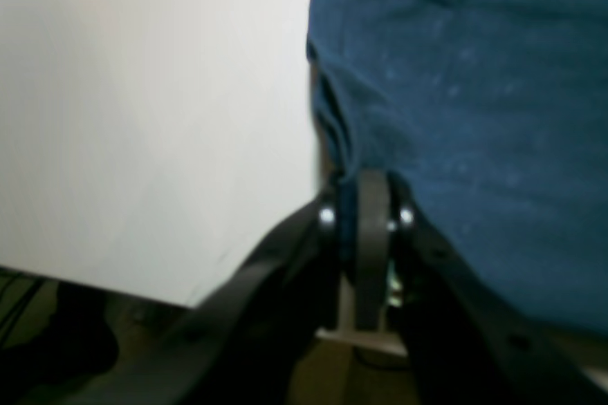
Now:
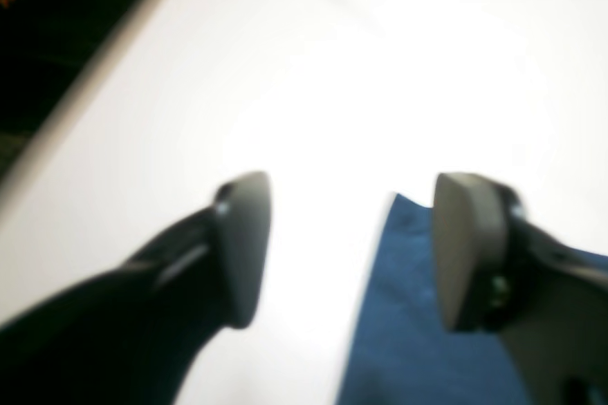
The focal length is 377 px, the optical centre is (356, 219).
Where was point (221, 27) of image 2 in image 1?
out of view
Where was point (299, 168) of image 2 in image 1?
out of view
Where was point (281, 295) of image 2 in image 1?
out of view
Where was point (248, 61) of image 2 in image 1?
out of view
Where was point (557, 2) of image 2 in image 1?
out of view
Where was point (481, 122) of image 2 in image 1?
out of view
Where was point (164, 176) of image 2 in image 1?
out of view
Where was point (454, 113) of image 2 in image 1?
out of view
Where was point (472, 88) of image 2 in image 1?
out of view
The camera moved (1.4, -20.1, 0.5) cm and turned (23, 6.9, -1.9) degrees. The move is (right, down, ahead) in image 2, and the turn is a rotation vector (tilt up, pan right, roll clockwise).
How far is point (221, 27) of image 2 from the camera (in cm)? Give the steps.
In image 1: out of view, so can't triangulate
Depth ≈ 36.7 cm
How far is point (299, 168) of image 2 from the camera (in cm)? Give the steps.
In image 1: out of view, so can't triangulate
Depth ≈ 29.4 cm
